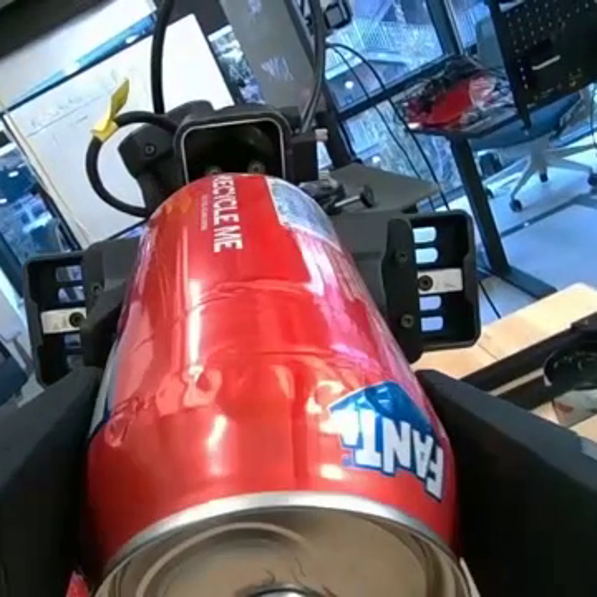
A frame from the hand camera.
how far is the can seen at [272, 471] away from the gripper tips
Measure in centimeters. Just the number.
4.3
